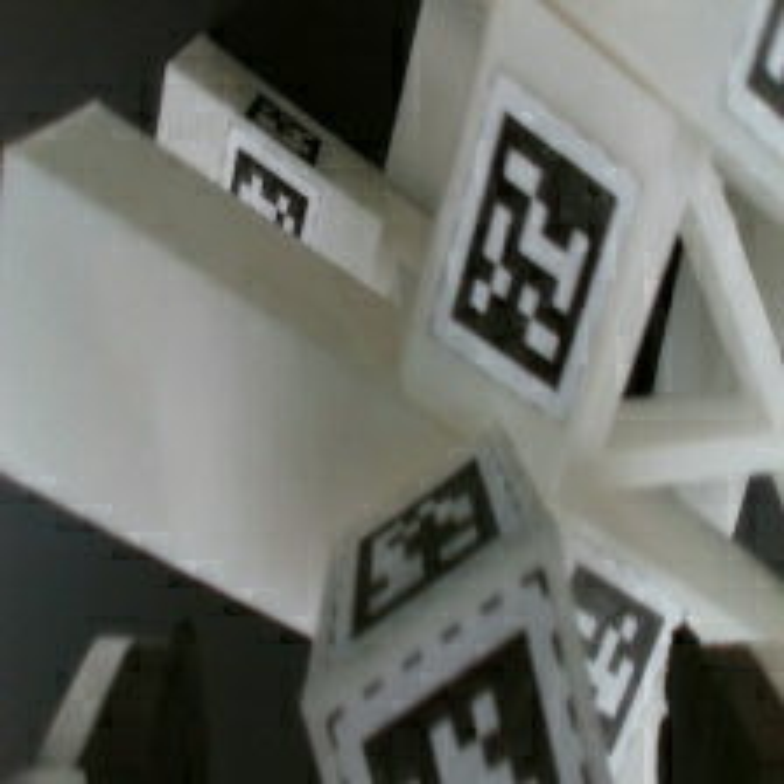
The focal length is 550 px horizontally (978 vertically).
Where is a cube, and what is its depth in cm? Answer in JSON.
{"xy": [446, 649], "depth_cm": 6.8}
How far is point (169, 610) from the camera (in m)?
0.217
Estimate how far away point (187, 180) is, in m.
0.107
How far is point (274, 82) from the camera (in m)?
0.188
